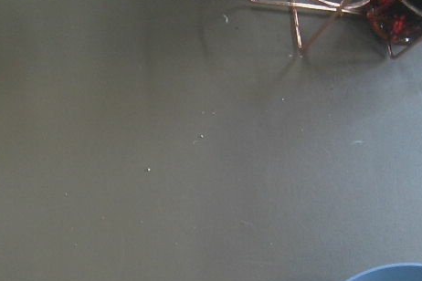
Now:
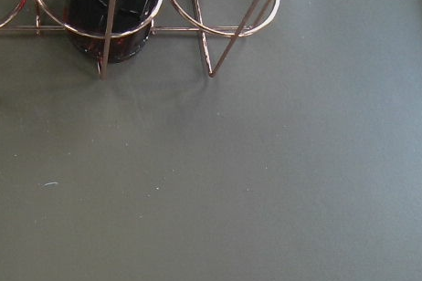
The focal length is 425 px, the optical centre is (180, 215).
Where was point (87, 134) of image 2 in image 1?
[381, 104]
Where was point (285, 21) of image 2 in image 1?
out of view
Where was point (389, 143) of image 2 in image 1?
out of view
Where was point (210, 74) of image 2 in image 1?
out of view
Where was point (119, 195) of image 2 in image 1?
[409, 158]
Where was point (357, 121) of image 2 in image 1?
out of view
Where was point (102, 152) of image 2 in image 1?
[394, 120]
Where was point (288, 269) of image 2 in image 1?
out of view
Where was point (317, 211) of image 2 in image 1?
out of view
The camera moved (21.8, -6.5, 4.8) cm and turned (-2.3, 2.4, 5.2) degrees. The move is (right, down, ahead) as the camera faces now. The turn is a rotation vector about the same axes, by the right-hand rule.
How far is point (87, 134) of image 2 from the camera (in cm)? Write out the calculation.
Match in image 1: (381, 104)
Lens distortion: small
Without the rotation = (381, 104) rotated by (2.3, -2.4, -5.2) degrees = (350, 71)
Disparity in x = 350 - 87 = 263 px
Pixels from centre = 350 - 180 = 170 px
Depth = (focal length × move right - pixels from centre × move ahead) / disparity = (425 × 21.8 - 170 × 4.8) / 263 = (9265 - 816) / 263 = 8449 / 263 = 32.1 cm
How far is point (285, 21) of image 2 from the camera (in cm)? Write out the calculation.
Match in image 1: out of view, so can't triangulate
Depth by eye ≈ 38.3 cm
